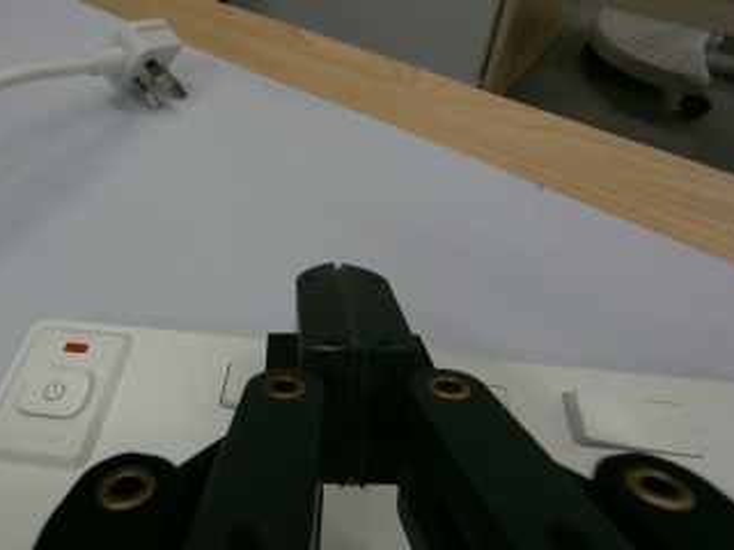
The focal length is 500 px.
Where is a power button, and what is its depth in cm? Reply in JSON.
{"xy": [58, 388], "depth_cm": 13.1}
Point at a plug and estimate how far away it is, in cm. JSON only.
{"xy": [147, 42], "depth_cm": 24.6}
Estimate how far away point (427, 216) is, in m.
0.208
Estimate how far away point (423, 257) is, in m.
0.193
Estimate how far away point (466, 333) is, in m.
0.170
